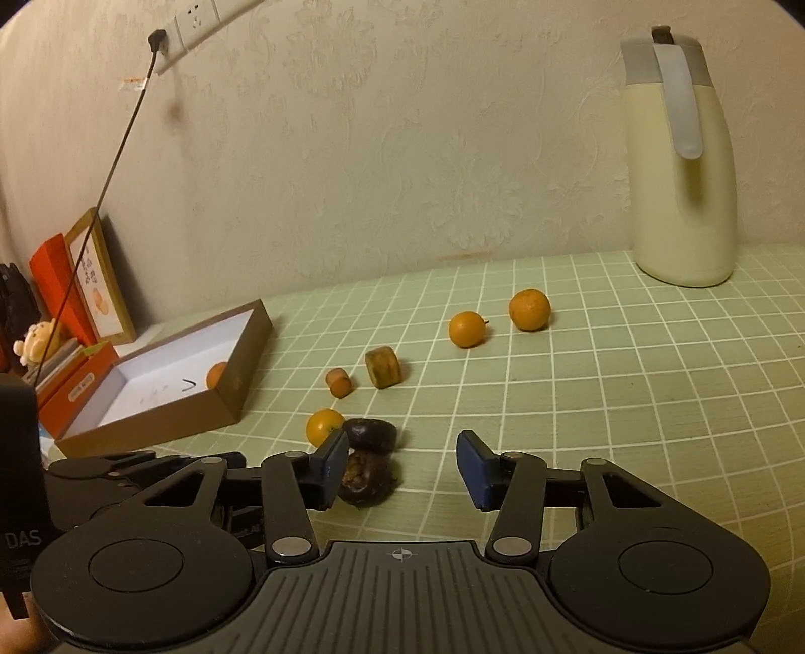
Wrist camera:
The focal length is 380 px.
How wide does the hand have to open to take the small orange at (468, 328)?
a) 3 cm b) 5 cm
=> a
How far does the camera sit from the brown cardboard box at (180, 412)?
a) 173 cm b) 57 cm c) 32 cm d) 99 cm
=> c
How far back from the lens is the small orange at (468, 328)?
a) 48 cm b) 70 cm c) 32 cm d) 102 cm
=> c
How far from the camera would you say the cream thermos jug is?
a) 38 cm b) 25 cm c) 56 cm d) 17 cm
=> b
